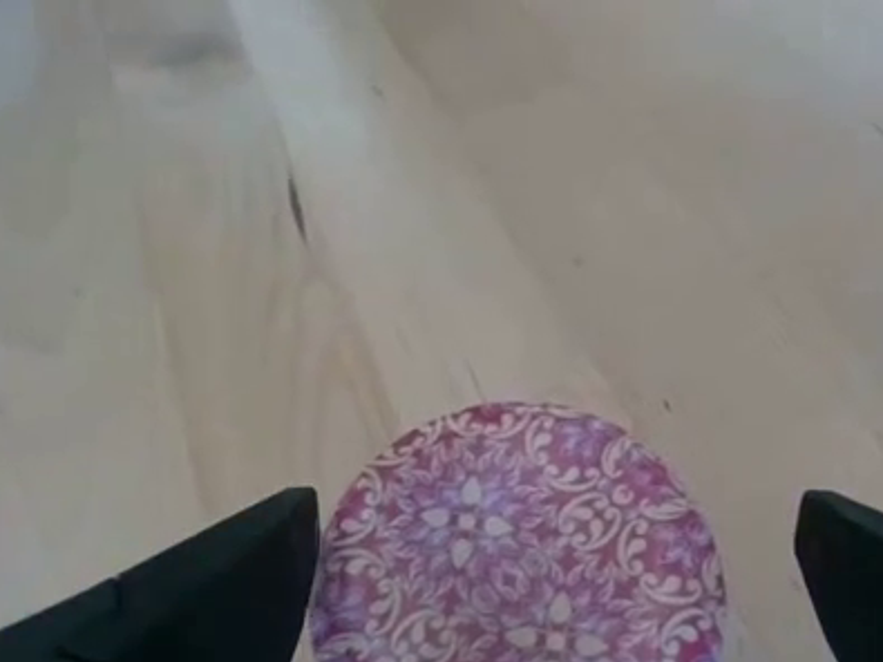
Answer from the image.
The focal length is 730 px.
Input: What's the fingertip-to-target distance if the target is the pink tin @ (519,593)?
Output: The pink tin @ (519,593) is 1.3cm away.
